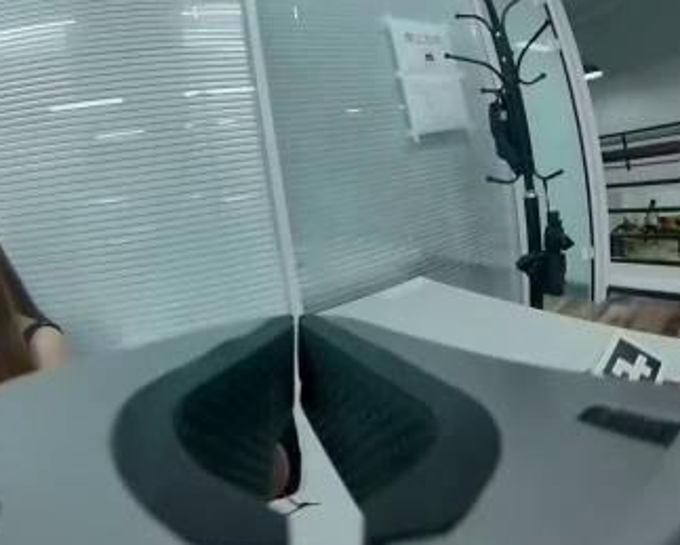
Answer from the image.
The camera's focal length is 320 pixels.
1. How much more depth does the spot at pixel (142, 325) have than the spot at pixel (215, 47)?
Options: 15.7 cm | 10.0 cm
10.0 cm
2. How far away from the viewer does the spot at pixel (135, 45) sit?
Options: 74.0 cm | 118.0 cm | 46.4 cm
46.4 cm
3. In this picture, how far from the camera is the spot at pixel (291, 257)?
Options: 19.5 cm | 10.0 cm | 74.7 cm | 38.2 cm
74.7 cm
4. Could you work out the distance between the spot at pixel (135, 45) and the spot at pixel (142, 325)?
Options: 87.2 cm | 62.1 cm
62.1 cm
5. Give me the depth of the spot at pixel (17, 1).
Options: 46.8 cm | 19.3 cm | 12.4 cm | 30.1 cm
30.1 cm
